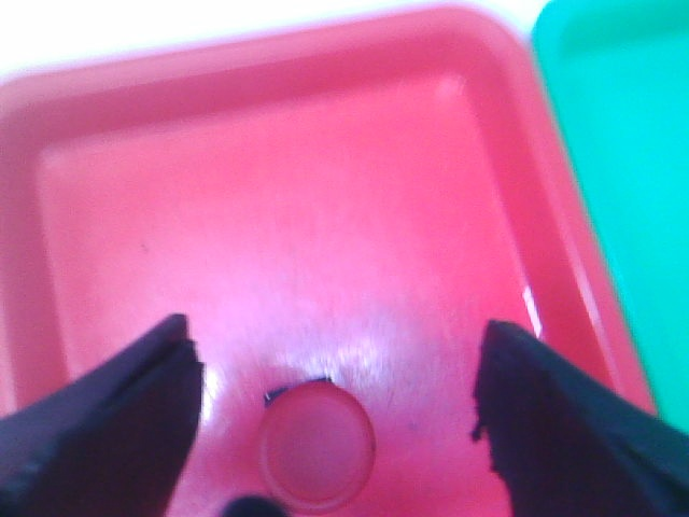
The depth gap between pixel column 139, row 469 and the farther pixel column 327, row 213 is 7.0 inches.
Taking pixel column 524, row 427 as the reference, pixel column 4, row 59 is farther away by 6.7 inches.
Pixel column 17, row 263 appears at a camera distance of 8.7 inches.
